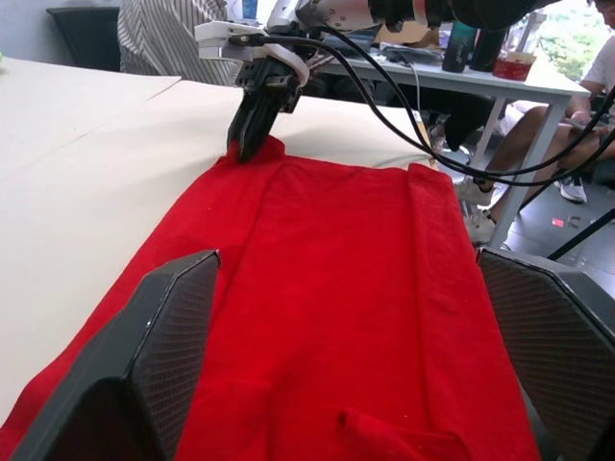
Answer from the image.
Between the spot at pixel (455, 299) and the spot at pixel (425, 443), the one closer to the camera is the spot at pixel (425, 443).
Checking the spot at pixel (423, 183) against the spot at pixel (286, 356), the farther from the camera turns out to be the spot at pixel (423, 183).
Along the optical axis, the spot at pixel (50, 45) lies beyond the spot at pixel (156, 376) by 75.2 cm.
Measured in 3D, the distance from the spot at pixel (50, 45) to the spot at pixel (156, 376) is 101.6 cm.
